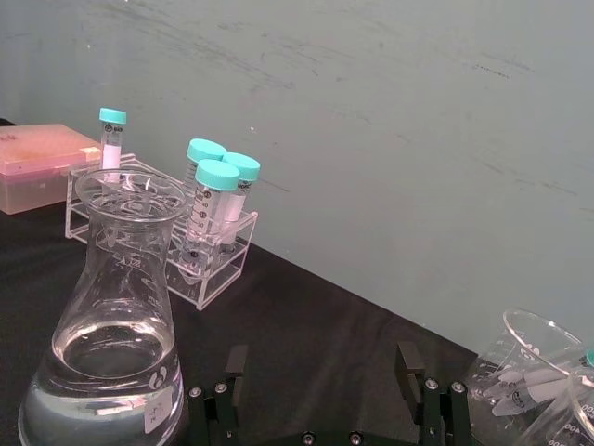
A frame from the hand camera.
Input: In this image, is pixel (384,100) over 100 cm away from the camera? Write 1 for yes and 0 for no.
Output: 0
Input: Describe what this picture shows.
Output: A robot gripper reaches over a black surface with a glass flask of clear liquid, a clear rack of capped tubes, a pink box and some clear glassware, all in front of a grey wall.
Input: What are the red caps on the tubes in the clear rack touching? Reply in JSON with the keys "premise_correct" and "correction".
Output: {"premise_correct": false, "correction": "The caps on the tubes in the clear rack are turquoise, not red."}
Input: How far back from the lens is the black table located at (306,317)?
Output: That's 36 cm.
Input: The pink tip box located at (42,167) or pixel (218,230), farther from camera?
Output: It's the pink tip box located at (42,167).
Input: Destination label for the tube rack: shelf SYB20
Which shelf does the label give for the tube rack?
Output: The label gives shelf SYB20 for the tube rack.
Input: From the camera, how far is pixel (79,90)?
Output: About 81 cm.
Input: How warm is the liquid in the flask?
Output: The photo can't show the liquid's temperature, so I can't tell.
